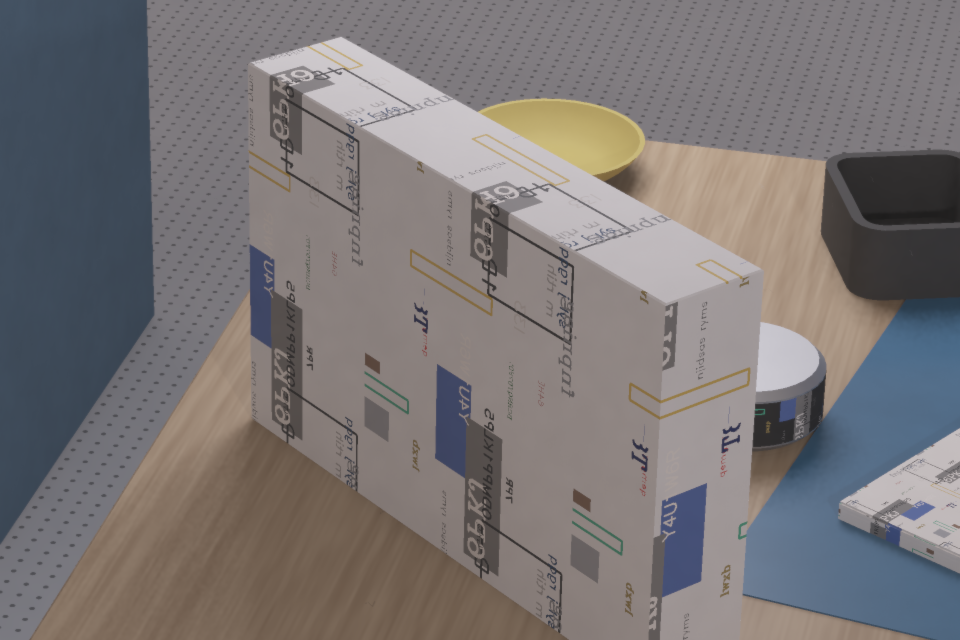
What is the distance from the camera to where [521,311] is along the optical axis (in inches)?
63.34

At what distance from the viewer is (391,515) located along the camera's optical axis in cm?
174.7

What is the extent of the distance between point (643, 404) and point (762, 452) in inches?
10.61

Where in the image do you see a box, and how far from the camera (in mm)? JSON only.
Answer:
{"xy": [501, 349], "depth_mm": 1630}

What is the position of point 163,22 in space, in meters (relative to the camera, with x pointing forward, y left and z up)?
(4.619, 0.411, 0.387)

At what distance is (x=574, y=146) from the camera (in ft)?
6.959

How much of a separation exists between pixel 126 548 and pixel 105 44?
1.932 m

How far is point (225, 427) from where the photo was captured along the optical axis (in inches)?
71.75

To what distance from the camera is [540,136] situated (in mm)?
2128

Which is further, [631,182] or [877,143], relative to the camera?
[877,143]

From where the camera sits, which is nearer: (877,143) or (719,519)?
(719,519)

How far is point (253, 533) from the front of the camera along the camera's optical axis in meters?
1.731

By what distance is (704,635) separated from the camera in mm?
1625

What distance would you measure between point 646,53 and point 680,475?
3024mm

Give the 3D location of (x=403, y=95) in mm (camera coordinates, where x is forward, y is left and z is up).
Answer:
(1706, 37, 108)

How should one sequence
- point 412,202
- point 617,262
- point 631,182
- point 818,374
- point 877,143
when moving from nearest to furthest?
point 617,262
point 412,202
point 818,374
point 631,182
point 877,143

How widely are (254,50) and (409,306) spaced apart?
289.4cm

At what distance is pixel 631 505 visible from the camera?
1.582 m
